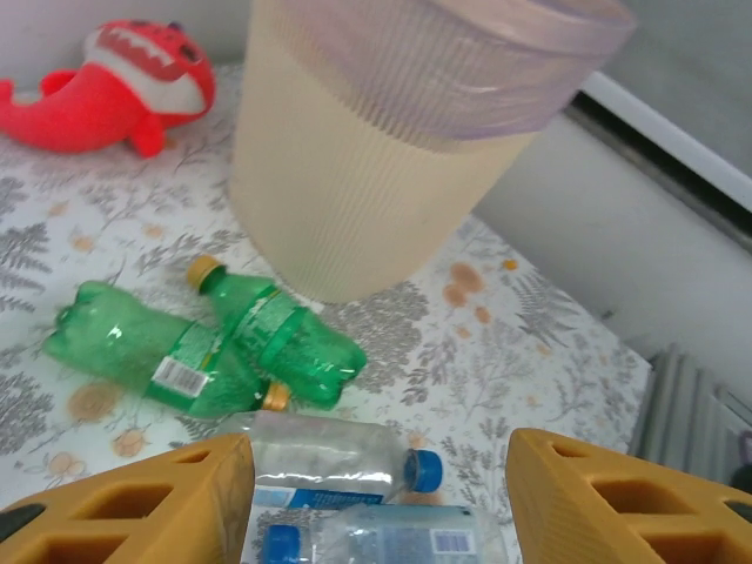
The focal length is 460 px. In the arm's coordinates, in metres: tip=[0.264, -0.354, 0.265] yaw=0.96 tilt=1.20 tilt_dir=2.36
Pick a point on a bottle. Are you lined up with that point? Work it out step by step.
Bottle: at (173, 361)
Where the gripper would land if lowered straight down: below the image
Offset right in the image ≈ -0.060 m
Offset up in the image ≈ 0.124 m
Image right, in the arm's axes = (cos(yaw), sin(yaw)) = (cos(0.96), sin(0.96)) = (0.574, 0.819)
Image up, in the arm's axes = (-sin(yaw), cos(yaw)) = (-0.819, 0.574)
Move = offset right × image right + offset up × image up = -0.060 × (0.574, 0.819) + 0.124 × (-0.819, 0.574) = (-0.136, 0.022) m
Goal = tip + move = (0.264, -0.354) + (-0.136, 0.022) = (0.128, -0.332) m
Distance to move = √((-0.136)² + 0.022²) = 0.138 m
Lined up (within 0.02 m)? 0.138 ≥ 0.02, so no
